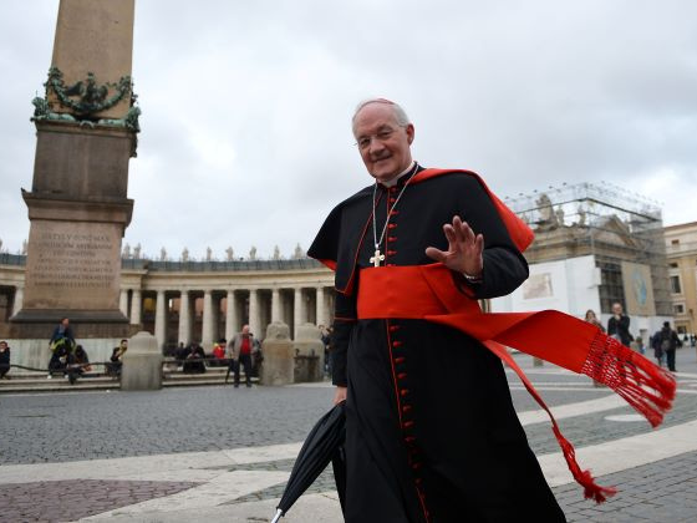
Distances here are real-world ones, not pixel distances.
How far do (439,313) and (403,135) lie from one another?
895 mm

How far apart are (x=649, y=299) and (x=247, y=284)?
150 feet

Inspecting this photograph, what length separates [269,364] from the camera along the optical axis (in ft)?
56.4

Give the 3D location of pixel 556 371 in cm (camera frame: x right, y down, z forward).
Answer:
(832, 440, 2236)

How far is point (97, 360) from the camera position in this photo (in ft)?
50.0

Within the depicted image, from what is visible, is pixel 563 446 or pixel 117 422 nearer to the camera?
pixel 563 446

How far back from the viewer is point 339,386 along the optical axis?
2683 millimetres

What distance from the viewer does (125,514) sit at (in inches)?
132

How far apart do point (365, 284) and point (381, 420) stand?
0.64 meters

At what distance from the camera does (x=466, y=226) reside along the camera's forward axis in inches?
80.5

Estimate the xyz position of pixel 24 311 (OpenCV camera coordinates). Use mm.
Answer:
(-8689, 1353, 14682)

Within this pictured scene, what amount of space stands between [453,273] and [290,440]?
4868 millimetres

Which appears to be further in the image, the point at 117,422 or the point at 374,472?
the point at 117,422

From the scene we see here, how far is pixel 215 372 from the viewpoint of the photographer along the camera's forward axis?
813 inches

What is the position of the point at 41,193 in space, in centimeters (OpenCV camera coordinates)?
(-868, -192, 1552)

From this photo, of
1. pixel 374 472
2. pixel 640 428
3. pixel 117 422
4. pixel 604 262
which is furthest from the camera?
pixel 604 262

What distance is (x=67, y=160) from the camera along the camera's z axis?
53.3ft

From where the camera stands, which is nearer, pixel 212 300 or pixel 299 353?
pixel 299 353

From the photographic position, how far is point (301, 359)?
60.1ft

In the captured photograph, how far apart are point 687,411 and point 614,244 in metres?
46.2

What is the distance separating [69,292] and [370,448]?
15137 millimetres

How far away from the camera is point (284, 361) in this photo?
1724 centimetres

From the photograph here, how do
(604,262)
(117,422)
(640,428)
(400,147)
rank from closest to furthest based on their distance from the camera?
(400,147)
(640,428)
(117,422)
(604,262)
